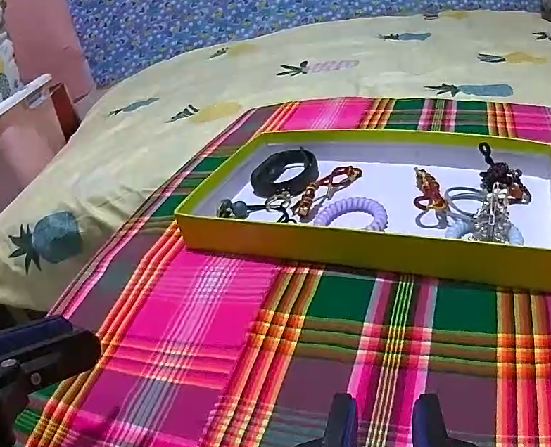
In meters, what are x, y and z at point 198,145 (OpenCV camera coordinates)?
(-0.135, -0.135, 0.737)

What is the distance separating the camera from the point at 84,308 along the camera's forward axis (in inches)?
12.73

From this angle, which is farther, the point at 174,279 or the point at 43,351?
the point at 174,279

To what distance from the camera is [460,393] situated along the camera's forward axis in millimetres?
185

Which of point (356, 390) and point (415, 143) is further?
point (415, 143)

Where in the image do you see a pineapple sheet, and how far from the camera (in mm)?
(455,60), 918 mm

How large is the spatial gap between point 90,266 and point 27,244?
0.445 m

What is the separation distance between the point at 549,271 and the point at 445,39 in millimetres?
1124

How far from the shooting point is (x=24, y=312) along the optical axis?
769mm

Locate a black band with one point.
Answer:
[283,169]

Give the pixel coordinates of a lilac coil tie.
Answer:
[353,213]

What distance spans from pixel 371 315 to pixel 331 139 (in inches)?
8.29

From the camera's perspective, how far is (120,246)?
385 mm

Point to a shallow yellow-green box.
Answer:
(371, 255)

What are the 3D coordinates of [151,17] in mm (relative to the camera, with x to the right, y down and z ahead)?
(-486, -757, 1421)

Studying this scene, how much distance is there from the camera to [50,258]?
2.307ft

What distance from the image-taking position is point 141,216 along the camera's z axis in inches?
16.62

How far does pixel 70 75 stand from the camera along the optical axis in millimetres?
1469

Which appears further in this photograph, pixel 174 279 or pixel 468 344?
pixel 174 279

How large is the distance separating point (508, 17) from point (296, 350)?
1.564 meters

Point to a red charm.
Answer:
[431,192]

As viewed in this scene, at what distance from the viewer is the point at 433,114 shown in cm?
46.7
